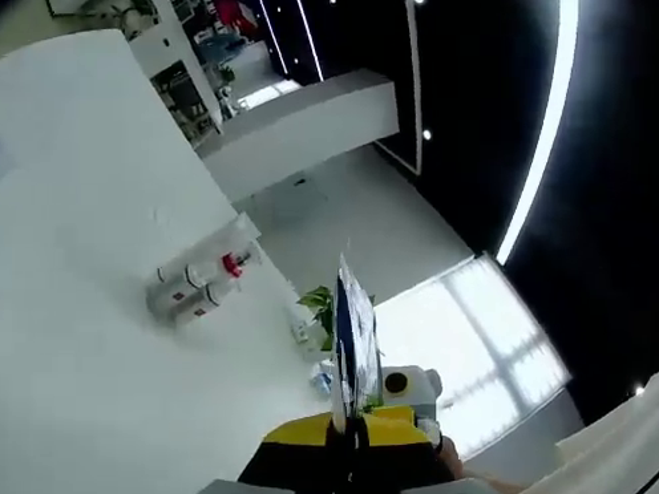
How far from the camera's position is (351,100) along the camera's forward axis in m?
2.584

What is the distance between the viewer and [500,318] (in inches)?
91.65

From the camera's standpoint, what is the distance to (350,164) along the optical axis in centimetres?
385.4

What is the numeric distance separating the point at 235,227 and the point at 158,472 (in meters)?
0.299

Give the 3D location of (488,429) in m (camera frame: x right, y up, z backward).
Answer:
(1.390, -1.549, -1.771)

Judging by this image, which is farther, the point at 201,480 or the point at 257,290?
the point at 257,290

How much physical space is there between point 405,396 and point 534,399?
2.688m

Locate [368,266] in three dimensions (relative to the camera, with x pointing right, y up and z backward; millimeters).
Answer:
(408, -199, -2910)

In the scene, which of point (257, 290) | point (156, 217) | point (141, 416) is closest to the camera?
point (141, 416)

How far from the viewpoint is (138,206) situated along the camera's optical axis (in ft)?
1.327

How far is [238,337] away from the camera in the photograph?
1.867 ft

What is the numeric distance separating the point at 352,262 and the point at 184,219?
2.464 meters

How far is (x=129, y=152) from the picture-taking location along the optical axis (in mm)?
428

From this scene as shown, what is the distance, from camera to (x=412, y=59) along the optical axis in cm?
215.9

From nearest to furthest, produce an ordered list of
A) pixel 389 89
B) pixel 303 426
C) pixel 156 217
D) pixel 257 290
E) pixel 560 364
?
pixel 303 426 < pixel 156 217 < pixel 257 290 < pixel 560 364 < pixel 389 89

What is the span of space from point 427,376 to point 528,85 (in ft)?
7.586

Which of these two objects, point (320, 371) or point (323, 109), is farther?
point (323, 109)

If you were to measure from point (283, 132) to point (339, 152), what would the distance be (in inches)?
26.86

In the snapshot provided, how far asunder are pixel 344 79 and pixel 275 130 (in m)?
1.055

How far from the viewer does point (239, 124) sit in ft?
8.633

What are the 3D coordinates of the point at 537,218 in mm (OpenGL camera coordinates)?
(1845, 326, -2013)

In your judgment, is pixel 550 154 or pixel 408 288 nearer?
pixel 550 154

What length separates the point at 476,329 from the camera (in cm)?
232.5
